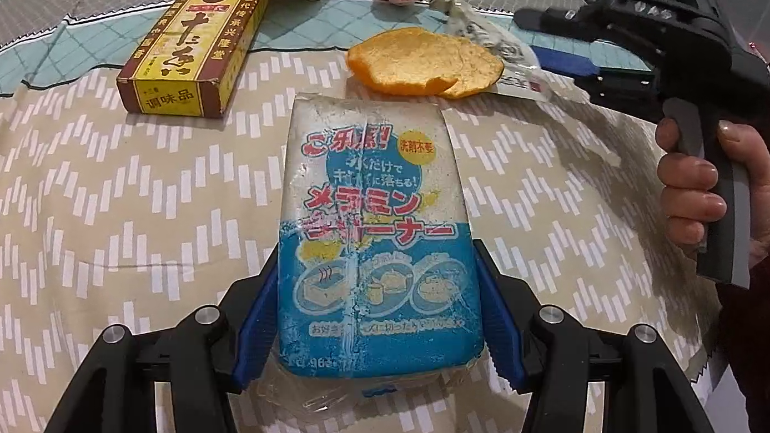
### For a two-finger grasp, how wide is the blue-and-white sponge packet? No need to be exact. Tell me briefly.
That'd be about 6 centimeters.

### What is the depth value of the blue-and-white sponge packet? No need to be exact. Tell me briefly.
Its depth is about 10 centimeters.

